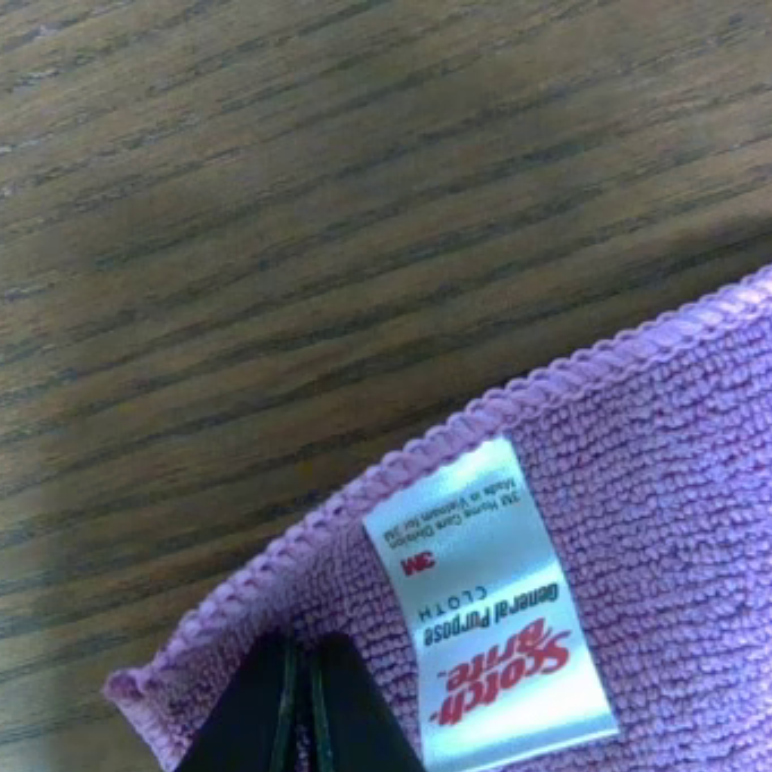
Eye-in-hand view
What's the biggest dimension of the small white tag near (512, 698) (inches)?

roughly 1.5 inches

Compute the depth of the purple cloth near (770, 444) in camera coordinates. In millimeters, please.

roughly 89 millimeters

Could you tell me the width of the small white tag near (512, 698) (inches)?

roughly 0.8 inches

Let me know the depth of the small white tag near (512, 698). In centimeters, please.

roughly 9.3 centimeters

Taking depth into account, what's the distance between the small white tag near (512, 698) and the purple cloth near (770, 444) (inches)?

roughly 1.8 inches

